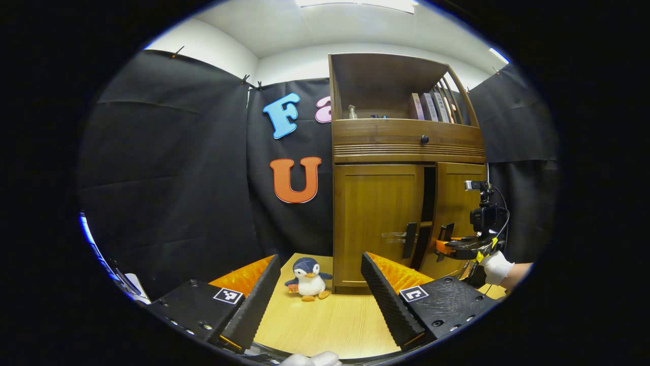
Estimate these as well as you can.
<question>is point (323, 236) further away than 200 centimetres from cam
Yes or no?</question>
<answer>No.</answer>
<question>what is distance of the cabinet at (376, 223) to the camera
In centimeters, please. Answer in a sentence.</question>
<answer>It's 45.7 centimetres away.</answer>
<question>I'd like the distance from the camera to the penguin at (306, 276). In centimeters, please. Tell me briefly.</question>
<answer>48.9 centimetres, roughly.</answer>
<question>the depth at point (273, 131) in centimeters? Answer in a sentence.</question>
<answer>Point (273, 131) sits about 93.8 centimetres away.</answer>
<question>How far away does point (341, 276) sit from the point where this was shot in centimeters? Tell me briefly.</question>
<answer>Maybe 50.7 centimetres.</answer>
